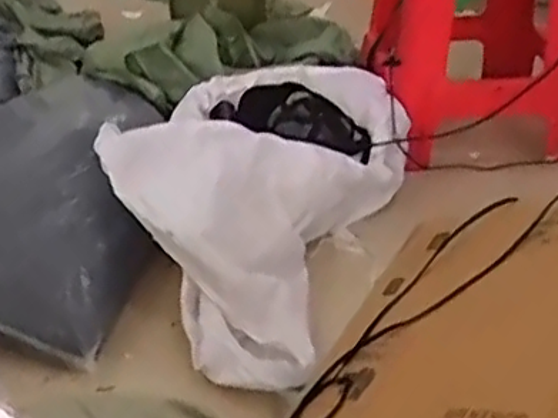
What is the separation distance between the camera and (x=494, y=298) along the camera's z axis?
74.4cm

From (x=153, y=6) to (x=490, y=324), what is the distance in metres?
1.95

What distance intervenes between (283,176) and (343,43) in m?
0.65

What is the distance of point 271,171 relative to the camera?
130.8 centimetres

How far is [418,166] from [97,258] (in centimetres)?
72.6

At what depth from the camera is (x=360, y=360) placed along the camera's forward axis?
0.87 meters

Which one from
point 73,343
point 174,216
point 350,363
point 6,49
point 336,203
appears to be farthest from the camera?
point 6,49

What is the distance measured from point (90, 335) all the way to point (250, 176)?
0.35 metres

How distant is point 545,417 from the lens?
61.2 cm

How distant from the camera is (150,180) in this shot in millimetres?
1232

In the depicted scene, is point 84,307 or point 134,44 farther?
point 134,44

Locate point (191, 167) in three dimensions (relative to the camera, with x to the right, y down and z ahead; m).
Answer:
(-0.138, -0.066, 1.267)

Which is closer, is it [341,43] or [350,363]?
[350,363]

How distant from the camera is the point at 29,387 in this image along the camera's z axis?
1.04 m

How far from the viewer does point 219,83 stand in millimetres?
1542

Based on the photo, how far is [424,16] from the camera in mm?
1492

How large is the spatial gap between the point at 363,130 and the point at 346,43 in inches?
16.78

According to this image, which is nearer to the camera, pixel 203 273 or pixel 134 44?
pixel 203 273

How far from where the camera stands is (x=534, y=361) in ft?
2.13

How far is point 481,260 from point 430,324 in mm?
121

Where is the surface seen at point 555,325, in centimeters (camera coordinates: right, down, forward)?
(22.3, 9.4, 65.0)

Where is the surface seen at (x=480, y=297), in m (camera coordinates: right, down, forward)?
(0.193, 0.085, 0.771)

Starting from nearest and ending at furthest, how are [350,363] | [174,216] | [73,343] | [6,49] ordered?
[350,363] < [73,343] < [174,216] < [6,49]
